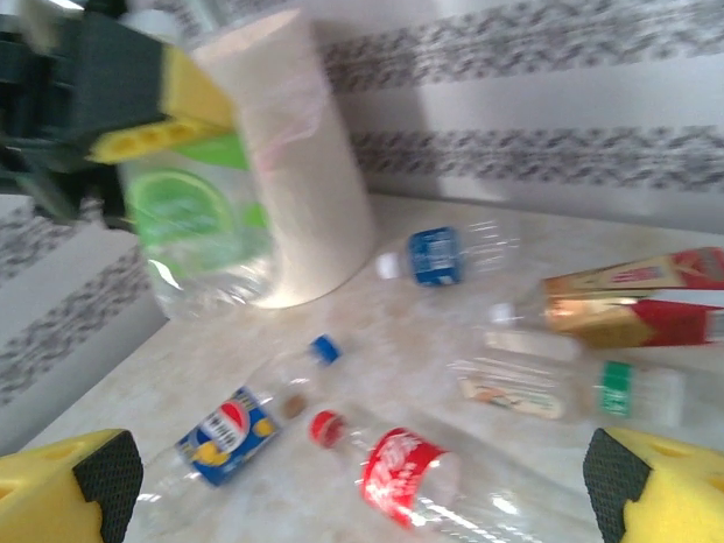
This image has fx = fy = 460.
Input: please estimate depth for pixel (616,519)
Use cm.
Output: Around 8 centimetres
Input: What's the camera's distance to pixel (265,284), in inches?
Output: Around 9 inches
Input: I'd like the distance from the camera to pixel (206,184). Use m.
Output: Around 0.21 metres
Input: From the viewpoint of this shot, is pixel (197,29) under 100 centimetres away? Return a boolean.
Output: True
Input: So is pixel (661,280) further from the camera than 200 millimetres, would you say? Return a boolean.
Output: True
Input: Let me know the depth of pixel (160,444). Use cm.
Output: Around 51 centimetres
